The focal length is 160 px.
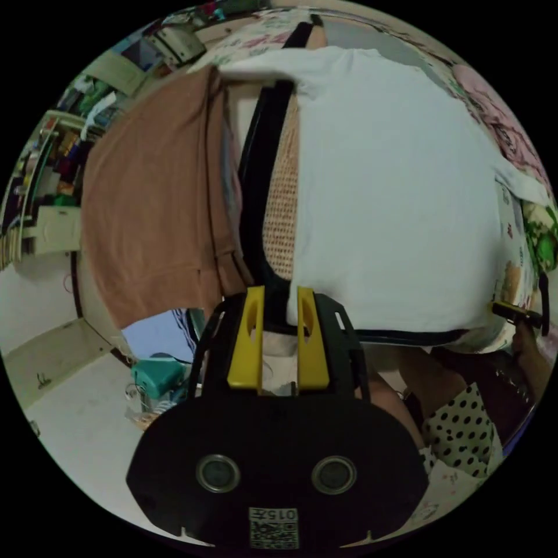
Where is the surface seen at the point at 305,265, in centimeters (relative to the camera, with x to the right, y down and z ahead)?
(4.3, -3.4, 27.8)

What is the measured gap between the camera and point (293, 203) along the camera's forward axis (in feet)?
0.857

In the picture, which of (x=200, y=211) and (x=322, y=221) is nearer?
(x=200, y=211)

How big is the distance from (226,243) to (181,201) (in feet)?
0.269

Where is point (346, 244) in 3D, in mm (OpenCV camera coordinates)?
(113, -68, 262)

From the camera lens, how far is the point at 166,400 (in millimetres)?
742

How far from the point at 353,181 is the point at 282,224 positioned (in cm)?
15.1

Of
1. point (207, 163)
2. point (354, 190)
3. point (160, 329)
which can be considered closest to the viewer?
point (207, 163)

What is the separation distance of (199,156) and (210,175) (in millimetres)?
32

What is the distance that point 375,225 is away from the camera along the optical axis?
248 millimetres

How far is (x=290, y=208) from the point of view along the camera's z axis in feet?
0.865

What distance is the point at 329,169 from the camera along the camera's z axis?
0.238 meters

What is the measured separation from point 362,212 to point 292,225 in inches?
4.95

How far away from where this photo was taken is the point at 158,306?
253 millimetres

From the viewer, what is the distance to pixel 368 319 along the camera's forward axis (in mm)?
284

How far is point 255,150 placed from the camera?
0.248 m

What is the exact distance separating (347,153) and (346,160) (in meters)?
0.019

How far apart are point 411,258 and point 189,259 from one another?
36.8 centimetres

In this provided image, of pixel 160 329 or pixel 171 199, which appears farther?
pixel 160 329

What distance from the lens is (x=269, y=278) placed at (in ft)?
0.946

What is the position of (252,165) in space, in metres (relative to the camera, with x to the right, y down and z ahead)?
(-0.053, -0.223, 0.255)

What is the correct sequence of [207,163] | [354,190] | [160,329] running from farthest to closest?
[160,329] > [354,190] > [207,163]

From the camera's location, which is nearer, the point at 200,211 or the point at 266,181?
the point at 200,211
